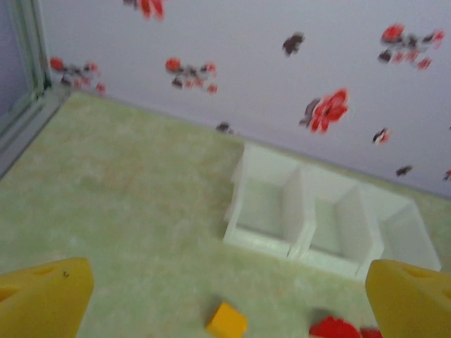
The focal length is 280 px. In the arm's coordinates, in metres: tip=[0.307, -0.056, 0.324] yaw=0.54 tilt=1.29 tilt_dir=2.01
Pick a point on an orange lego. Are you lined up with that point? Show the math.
Orange lego: at (227, 320)
Going straight down, the gripper lands: below the picture
Error right in the picture ≈ 0.092 m
Error up in the picture ≈ 0.059 m
Picture right, in the arm's axes = (cos(yaw), sin(yaw)) = (cos(0.54), sin(0.54)) = (0.858, 0.514)
Picture up, in the arm's axes = (-sin(yaw), cos(yaw)) = (-0.514, 0.858)
Move = error right × picture right + error up × picture up = 0.092 × (0.858, 0.514) + 0.059 × (-0.514, 0.858) = (0.049, 0.098) m
Target = tip + move = (0.307, -0.056) + (0.049, 0.098) = (0.356, 0.042) m
Distance to move = √(0.049² + 0.098²) = 0.110 m
Lined up (within 0.02 m)? 0.110 ≥ 0.02, so no
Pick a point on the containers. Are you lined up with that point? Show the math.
Containers: at (257, 243)
Going straight down, the gripper lands: below the picture
Error right in the picture ≈ 0.134 m
Error up in the picture ≈ 0.168 m
Picture right, in the arm's axes = (cos(yaw), sin(yaw)) = (cos(0.54), sin(0.54)) = (0.858, 0.514)
Picture up, in the arm's axes = (-sin(yaw), cos(yaw)) = (-0.514, 0.858)
Move = error right × picture right + error up × picture up = 0.134 × (0.858, 0.514) + 0.168 × (-0.514, 0.858) = (0.029, 0.213) m
Target = tip + move = (0.307, -0.056) + (0.029, 0.213) = (0.336, 0.157) m
Distance to move = √(0.029² + 0.213²) = 0.215 m
Lined up (within 0.02 m)? 0.215 ≥ 0.02, so no
